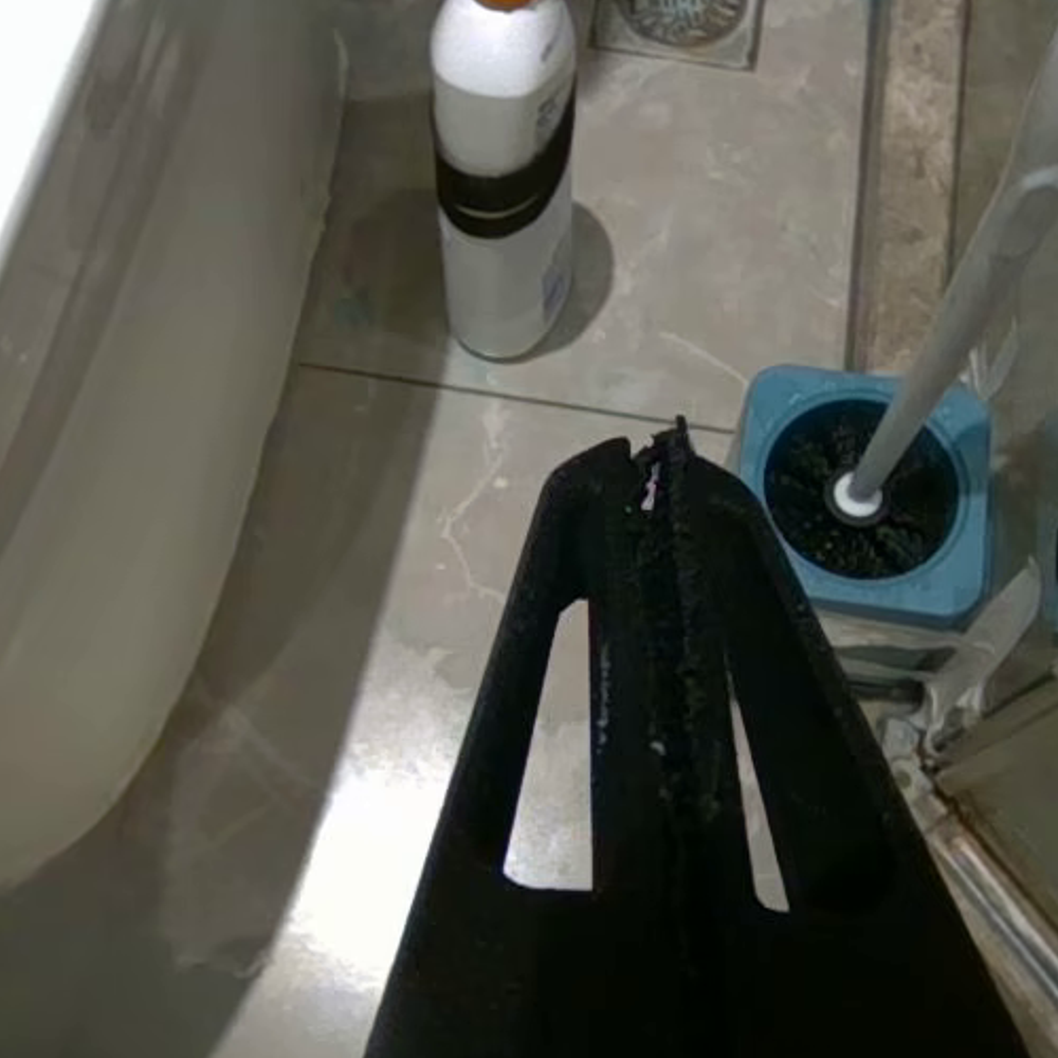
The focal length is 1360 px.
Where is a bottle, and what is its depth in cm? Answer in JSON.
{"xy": [506, 128], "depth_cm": 56.7}
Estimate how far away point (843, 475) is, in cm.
56.9
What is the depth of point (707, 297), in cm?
76.8
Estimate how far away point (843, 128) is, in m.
0.813
